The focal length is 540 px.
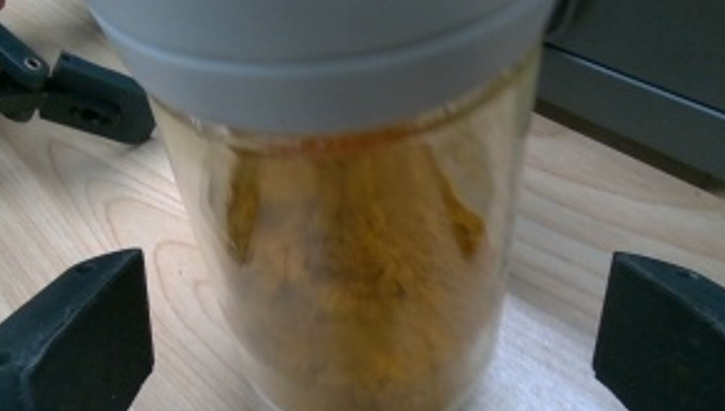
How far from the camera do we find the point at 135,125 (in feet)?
0.509

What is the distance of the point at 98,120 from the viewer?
0.484 feet

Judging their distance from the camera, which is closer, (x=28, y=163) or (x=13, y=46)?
(x=13, y=46)

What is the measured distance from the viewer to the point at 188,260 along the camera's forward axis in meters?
0.140

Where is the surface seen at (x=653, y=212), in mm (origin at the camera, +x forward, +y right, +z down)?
(141, 73, 2)

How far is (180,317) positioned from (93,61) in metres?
0.124

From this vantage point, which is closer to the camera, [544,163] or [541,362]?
[541,362]

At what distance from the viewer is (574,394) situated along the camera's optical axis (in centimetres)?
11.3

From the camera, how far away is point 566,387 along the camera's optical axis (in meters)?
0.114

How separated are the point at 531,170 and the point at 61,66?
12.7cm

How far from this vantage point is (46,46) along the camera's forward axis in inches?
8.24

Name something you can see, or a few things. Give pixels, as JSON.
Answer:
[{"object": "jar", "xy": [360, 265]}]

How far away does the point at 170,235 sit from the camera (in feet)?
0.476

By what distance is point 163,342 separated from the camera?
4.93 inches

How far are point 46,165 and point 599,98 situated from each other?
163 mm

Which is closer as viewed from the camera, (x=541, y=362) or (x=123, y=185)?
(x=541, y=362)

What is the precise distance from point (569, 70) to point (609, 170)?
0.028m

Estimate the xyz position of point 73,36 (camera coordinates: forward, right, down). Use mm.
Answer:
(212, -115, -68)
